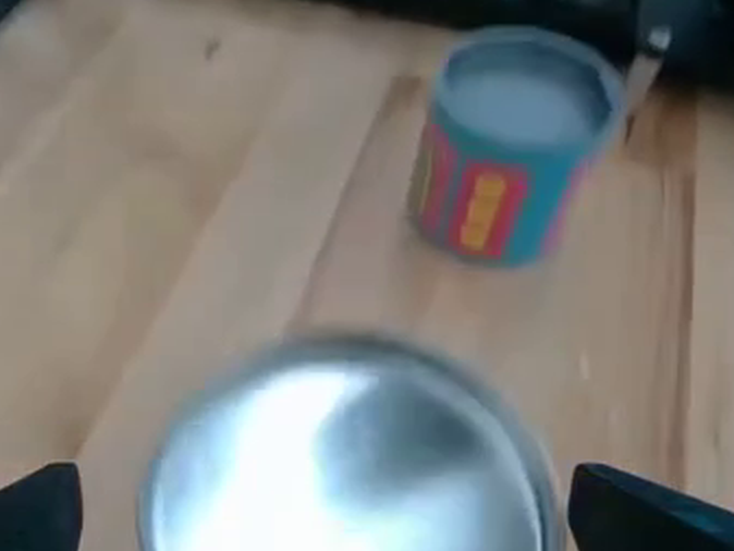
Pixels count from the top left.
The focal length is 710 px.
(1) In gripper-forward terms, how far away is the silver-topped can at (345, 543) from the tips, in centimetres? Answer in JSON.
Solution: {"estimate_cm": 0.5}
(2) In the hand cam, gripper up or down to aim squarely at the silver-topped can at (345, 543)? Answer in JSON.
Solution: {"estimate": "down"}
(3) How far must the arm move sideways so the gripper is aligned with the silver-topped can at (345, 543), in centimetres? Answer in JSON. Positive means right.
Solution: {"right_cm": 0.2}
